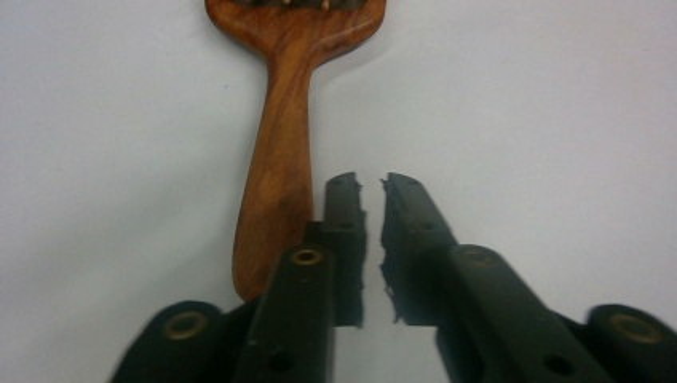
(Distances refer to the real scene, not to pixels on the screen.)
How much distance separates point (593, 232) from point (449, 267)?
4.65 inches

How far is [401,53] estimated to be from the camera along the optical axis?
0.17 m

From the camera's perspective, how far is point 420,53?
168 millimetres

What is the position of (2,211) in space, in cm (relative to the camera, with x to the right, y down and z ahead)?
(-13.8, 0.8, 14.1)

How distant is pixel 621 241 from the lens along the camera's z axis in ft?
0.49

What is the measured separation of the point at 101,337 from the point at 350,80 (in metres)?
0.15

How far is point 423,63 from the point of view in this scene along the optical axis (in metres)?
0.17

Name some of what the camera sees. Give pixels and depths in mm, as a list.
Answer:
- brush handle [280,160]: 117 mm

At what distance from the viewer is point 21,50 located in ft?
0.52

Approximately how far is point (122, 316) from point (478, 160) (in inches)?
6.35

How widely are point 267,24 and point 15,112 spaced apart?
0.12 m

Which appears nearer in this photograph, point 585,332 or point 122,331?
point 585,332

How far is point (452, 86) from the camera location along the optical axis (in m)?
0.16

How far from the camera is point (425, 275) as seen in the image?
76 millimetres

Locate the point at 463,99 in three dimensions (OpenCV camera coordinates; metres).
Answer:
(0.059, -0.043, 0.163)

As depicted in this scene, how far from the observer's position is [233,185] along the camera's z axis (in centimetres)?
14.8

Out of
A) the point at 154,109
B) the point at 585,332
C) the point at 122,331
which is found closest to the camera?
the point at 585,332
